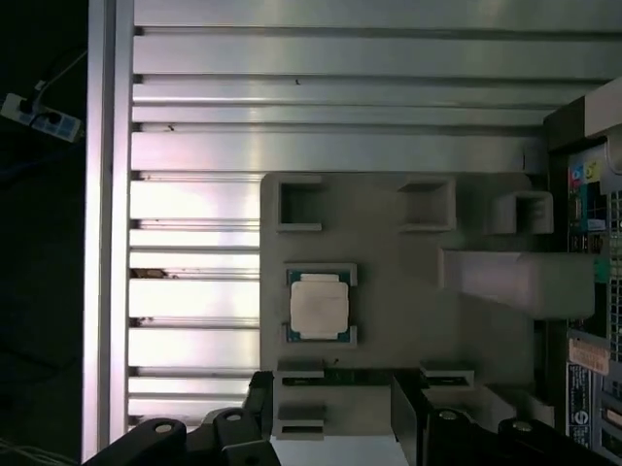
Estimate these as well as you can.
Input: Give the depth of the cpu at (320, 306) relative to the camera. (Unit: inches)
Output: 11.1 in.
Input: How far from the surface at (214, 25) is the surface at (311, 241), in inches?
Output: It's about 7.4 in.
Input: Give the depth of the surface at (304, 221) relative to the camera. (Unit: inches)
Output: Maybe 11.7 in.
